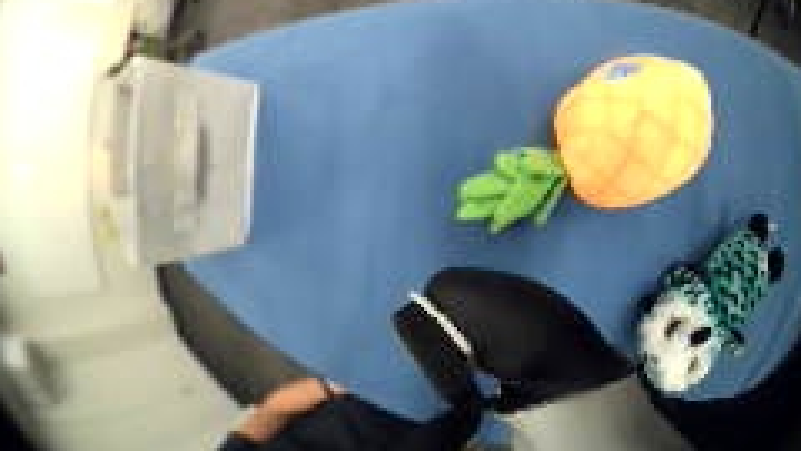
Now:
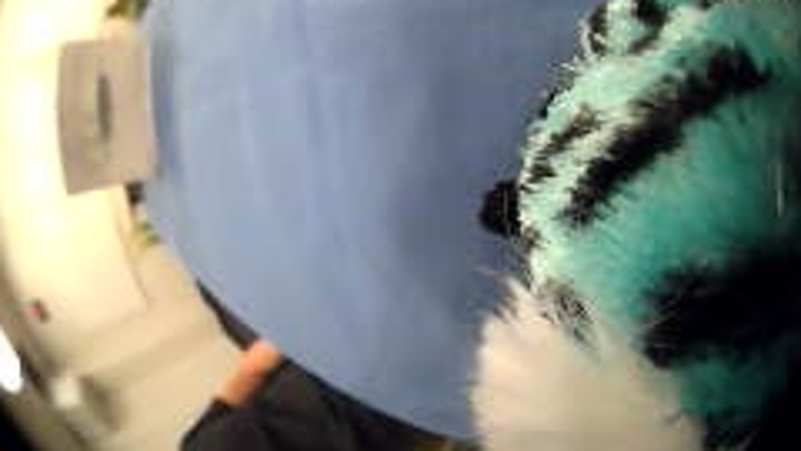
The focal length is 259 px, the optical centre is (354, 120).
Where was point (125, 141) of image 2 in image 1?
[217, 207]
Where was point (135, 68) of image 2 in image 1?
[239, 122]
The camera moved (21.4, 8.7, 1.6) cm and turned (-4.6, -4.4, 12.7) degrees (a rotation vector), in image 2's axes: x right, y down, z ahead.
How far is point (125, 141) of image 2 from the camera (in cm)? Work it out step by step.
In image 1: (217, 207)
Lens distortion: too large to triangulate
Depth ≈ 29.8 cm
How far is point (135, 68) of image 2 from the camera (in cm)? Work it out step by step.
In image 1: (239, 122)
Lens distortion: too large to triangulate
Depth ≈ 31.7 cm
